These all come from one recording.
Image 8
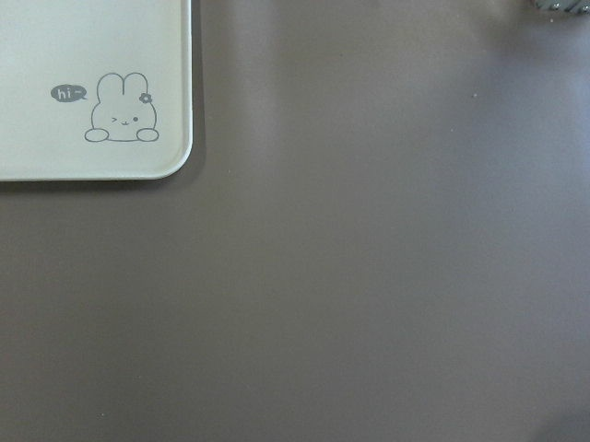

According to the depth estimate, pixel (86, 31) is 0.373 m from the camera.
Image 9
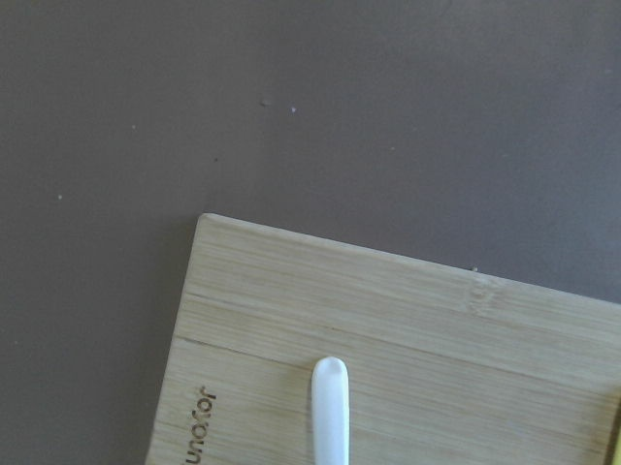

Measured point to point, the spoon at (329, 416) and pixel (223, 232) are 0.101 m apart.
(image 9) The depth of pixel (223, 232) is 0.224 m.
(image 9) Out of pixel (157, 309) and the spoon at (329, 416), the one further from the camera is pixel (157, 309).
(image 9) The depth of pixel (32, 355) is 0.250 m.
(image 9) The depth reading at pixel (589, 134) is 0.224 m.
